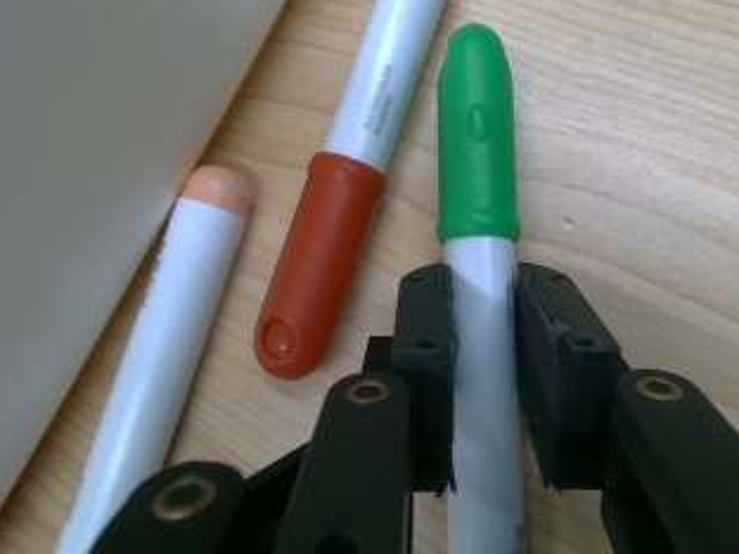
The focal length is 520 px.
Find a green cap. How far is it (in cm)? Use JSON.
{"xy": [477, 214], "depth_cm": 8.6}
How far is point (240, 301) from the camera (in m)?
0.121
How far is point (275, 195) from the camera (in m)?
0.124
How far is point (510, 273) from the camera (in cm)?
8.8
